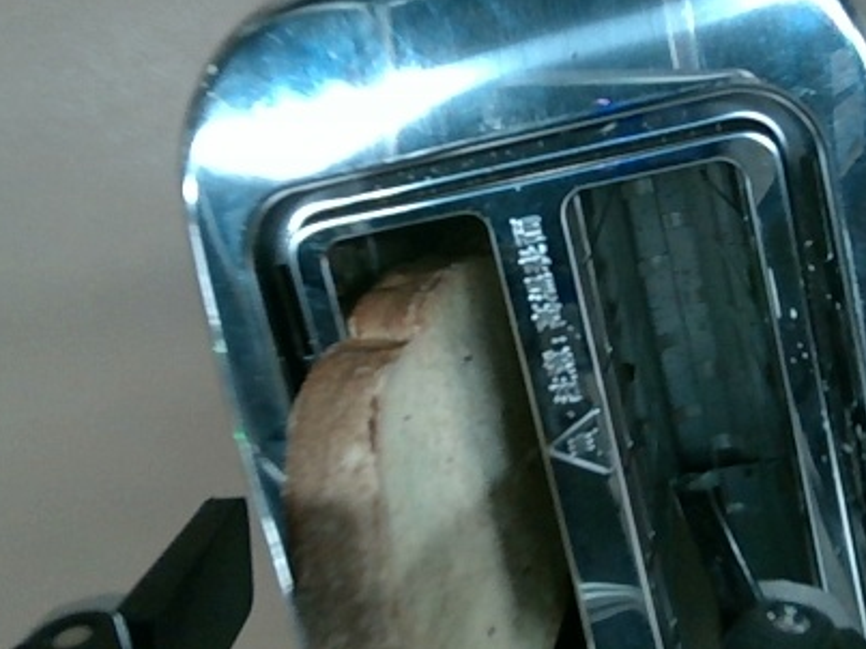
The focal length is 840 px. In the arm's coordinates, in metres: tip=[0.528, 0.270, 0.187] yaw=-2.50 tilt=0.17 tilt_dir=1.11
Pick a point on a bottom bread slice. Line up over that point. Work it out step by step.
Bottom bread slice: at (426, 542)
Spot straight below the gripper: (463, 521)
Error right in the image ≈ -0.005 m
Error up in the image ≈ 0.002 m
Image right, in the arm's axes = (cos(yaw), sin(yaw)) = (cos(-2.50), sin(-2.50)) = (-0.801, -0.598)
Image up, in the arm's axes = (-sin(yaw), cos(yaw)) = (0.598, -0.801)
Move = error right × image right + error up × image up = -0.005 × (-0.801, -0.598) + 0.002 × (0.598, -0.801) = (0.005, 0.001) m
New position = tip + move = (0.528, 0.270) + (0.005, 0.001) = (0.533, 0.271) m
Distance to move = √(0.005² + 0.001²) = 0.005 m
Lined up before the move (within 0.02 m)? 0.005 < 0.02, so yes
